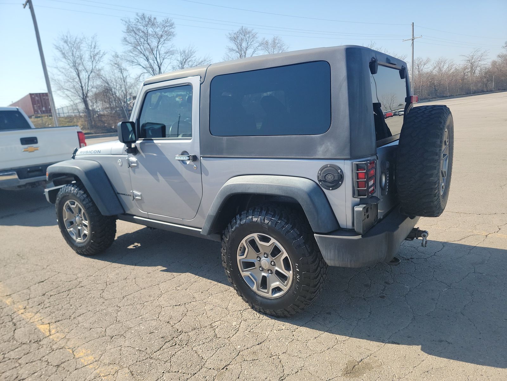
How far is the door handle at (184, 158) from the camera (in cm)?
272.9
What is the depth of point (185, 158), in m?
2.700
